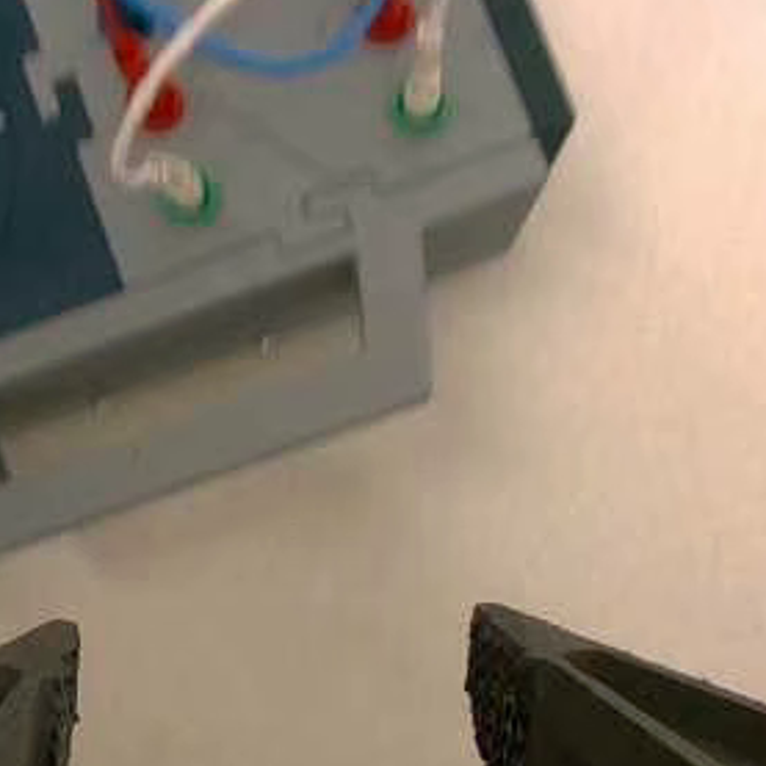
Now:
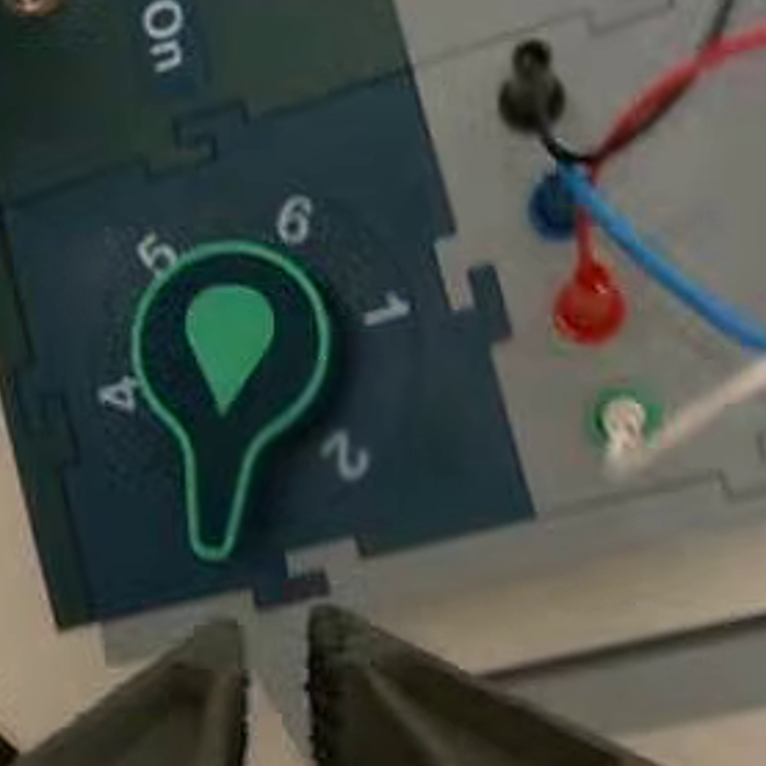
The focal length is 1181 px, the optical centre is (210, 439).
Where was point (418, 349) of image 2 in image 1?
[16, 156]
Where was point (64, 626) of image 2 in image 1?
out of view
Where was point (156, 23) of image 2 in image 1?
out of view
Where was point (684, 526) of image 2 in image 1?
[248, 281]
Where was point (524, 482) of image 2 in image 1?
[112, 261]
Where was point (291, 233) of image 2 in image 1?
out of view
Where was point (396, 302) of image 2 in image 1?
out of view
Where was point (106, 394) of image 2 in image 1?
out of view
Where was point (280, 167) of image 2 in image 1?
out of view
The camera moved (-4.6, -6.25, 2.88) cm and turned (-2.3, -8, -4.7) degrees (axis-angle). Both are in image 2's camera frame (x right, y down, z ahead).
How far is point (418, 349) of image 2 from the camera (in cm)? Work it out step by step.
In image 1: (16, 156)
Lens distortion: small
Corrected for the turn = (16, 156) rotated by (2.3, 8, 4.7) degrees = (207, 101)
Parallax in y = 101 - 349 = -248 px
Pixels from centre = 101 - 439 = -338 px
Depth = (focal length * move down - pixels from centre * move ahead) / parallax = (1181 * (-6.25) - (-338) * 2.88) / (-248) = (-7381.25 - (-973.44)) / (-248) = -6407.81 / (-248) = 25.8 cm
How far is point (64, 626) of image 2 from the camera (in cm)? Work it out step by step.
In image 1: out of view, so can't triangulate
Depth by eye: about 27.3 cm
